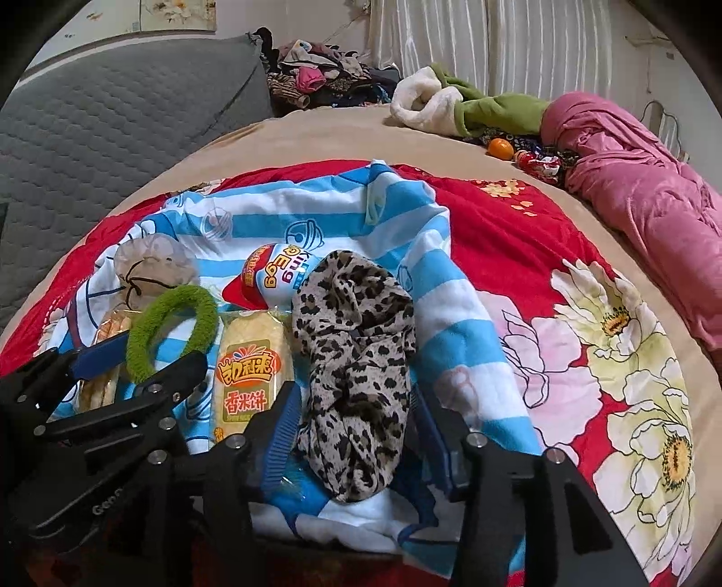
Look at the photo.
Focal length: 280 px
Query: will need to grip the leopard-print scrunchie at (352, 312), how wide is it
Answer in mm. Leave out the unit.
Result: 41
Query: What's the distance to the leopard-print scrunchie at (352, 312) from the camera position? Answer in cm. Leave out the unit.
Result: 13.6
